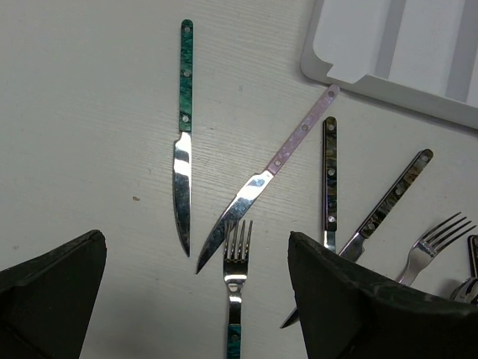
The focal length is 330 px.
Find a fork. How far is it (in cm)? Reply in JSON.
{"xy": [430, 244], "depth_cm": 33.3}
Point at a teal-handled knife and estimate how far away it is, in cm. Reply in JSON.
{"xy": [182, 144], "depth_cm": 32.3}
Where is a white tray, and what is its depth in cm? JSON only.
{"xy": [408, 51], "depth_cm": 34.6}
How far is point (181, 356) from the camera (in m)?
0.309
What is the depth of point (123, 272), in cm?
31.2
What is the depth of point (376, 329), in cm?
6.9
